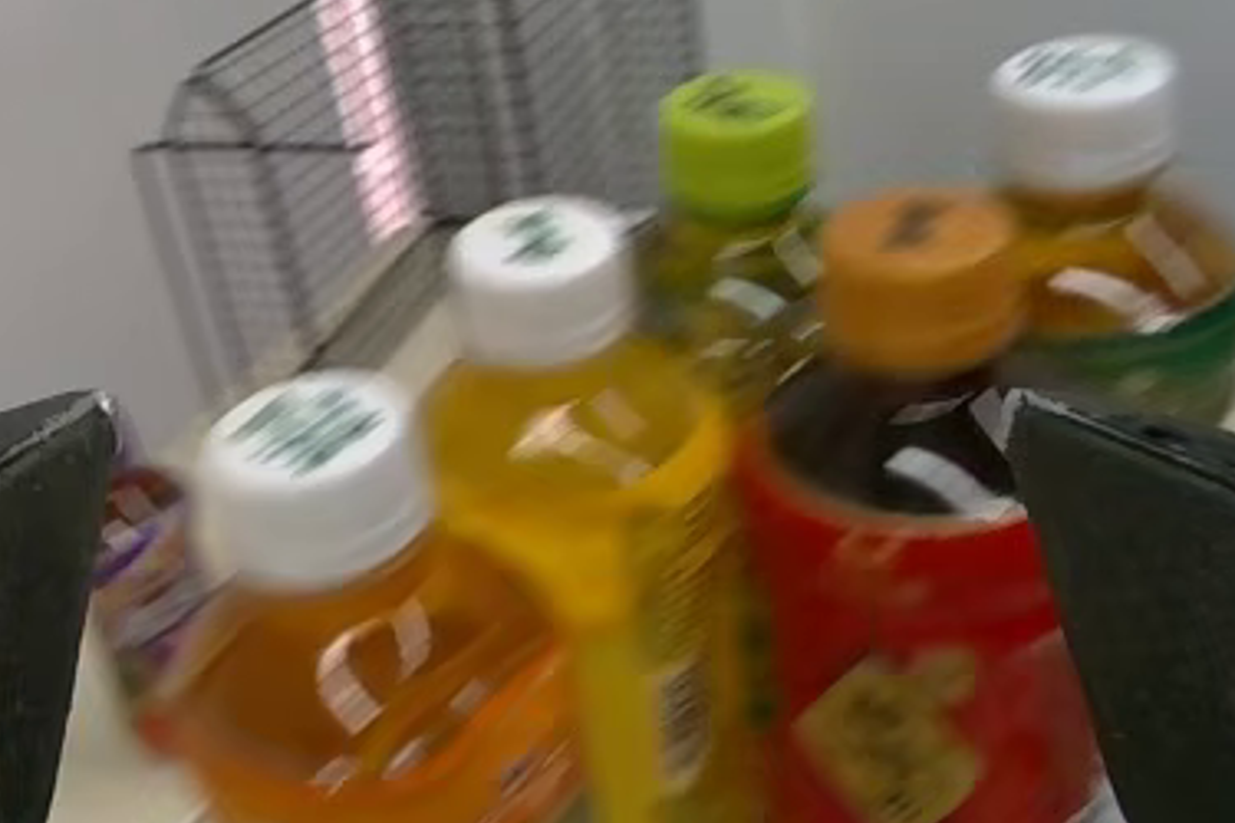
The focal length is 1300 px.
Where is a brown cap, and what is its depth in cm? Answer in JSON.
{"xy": [920, 271], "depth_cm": 19.5}
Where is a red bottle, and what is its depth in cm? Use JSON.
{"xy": [927, 742], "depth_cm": 21.7}
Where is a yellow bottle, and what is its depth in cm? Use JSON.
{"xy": [584, 452], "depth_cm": 21.8}
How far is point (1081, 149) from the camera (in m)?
0.22
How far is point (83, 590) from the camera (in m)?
0.09
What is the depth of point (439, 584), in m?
0.19
